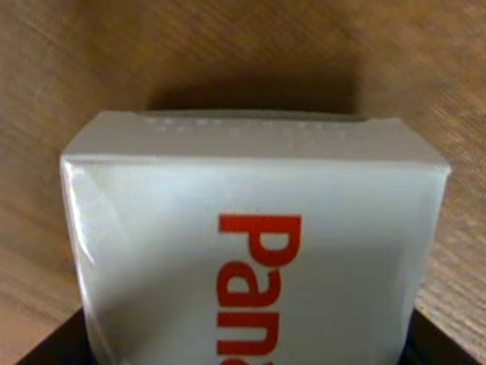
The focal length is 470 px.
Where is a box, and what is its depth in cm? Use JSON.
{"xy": [253, 215], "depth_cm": 6.2}
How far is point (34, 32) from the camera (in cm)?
8.4
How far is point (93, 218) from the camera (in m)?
0.063
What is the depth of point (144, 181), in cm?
6.1
